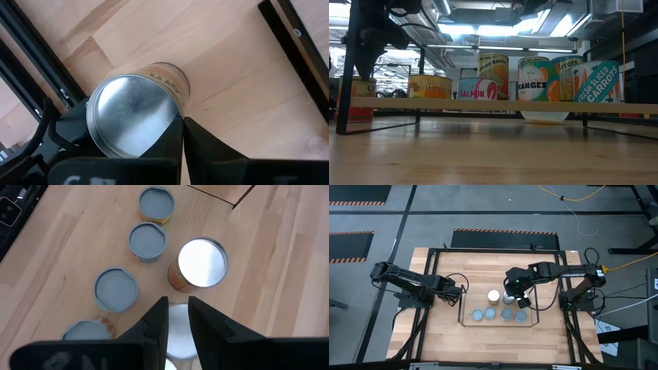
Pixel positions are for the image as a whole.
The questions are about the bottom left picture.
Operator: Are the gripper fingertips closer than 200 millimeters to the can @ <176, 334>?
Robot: yes
